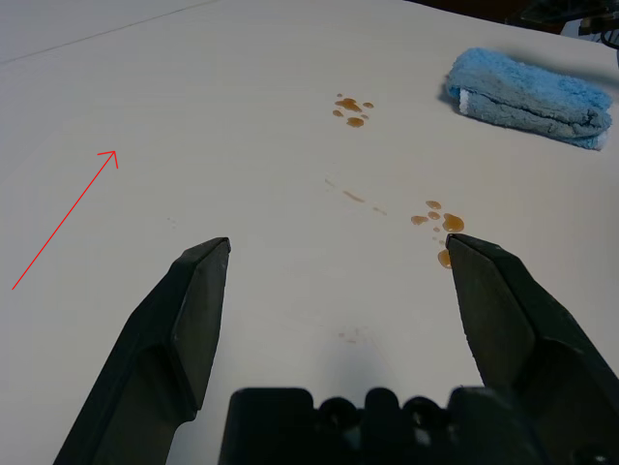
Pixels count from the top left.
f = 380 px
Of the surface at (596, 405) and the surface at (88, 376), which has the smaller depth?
the surface at (596, 405)
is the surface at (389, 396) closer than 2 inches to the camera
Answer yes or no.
no
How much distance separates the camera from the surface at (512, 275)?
3.7 inches
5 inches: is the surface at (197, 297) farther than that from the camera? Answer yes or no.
no
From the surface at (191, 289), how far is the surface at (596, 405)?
3.3 inches
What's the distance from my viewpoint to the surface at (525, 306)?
3.3 inches
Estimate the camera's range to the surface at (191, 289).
3.7 inches
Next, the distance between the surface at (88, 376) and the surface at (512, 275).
6.7 inches
